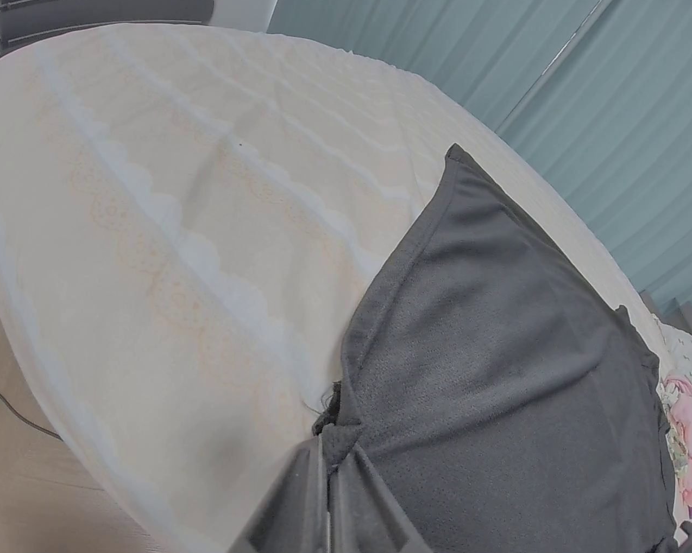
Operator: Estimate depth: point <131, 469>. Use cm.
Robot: The depth is 6.2 cm.
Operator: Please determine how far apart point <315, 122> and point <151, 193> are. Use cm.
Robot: Just about 18.6 cm.
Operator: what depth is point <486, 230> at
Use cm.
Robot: Depth: 25.3 cm.
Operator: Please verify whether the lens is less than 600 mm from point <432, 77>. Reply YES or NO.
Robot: NO
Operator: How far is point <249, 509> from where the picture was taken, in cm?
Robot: 6.8 cm, roughly.
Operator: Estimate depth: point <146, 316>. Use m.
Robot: 0.087 m or so.
